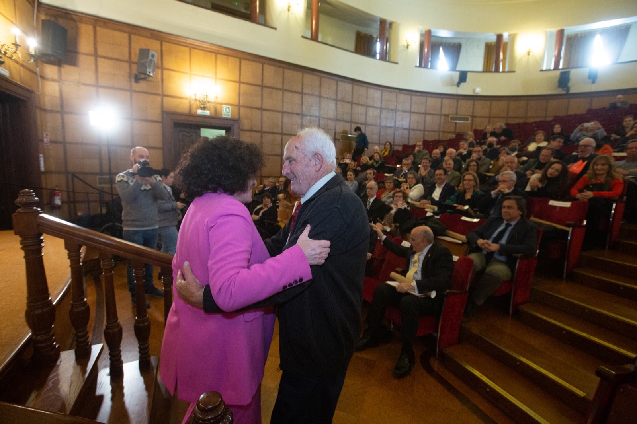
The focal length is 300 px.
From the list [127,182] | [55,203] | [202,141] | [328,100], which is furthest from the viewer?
[328,100]

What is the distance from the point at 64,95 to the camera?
5.60m

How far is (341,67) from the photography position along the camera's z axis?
28.1 ft

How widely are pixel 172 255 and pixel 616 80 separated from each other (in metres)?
12.0

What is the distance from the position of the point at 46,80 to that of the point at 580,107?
13142 millimetres

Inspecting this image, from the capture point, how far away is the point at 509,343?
2.27 metres

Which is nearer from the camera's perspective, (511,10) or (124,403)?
(124,403)

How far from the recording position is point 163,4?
607cm

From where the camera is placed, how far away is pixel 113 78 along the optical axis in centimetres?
595

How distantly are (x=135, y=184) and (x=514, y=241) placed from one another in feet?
11.4

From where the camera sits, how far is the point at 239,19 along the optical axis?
6.85 m

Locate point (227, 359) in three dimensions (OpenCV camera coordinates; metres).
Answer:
(-0.30, 0.48, 0.98)

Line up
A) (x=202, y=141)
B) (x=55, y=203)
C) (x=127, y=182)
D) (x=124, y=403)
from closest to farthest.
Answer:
(x=202, y=141) < (x=124, y=403) < (x=127, y=182) < (x=55, y=203)

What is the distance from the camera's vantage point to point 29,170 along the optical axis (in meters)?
4.88

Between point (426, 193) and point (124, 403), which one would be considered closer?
point (124, 403)

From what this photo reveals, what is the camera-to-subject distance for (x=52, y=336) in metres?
1.42

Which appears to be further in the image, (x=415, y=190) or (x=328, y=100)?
(x=328, y=100)

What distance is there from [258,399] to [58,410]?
806 millimetres

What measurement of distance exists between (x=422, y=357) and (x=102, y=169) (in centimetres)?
656

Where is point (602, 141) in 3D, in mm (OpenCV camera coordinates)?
(5147, -1282, 5480)

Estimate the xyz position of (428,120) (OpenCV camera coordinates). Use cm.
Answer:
(371, -309, 1017)

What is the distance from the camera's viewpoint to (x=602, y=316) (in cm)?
229

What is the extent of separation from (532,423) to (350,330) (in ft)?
5.06
